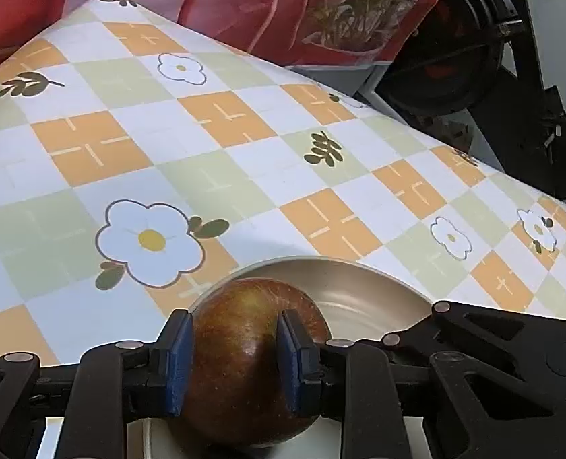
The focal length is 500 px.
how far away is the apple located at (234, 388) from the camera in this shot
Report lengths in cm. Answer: about 13.6 cm
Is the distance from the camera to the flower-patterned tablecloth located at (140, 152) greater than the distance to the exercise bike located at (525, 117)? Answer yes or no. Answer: no
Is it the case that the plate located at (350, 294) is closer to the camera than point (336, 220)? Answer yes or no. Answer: yes
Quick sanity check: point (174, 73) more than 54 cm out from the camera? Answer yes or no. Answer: no
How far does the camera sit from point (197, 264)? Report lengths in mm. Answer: about 231 mm
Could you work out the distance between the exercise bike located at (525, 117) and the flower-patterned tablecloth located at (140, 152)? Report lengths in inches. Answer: about 46.4 in
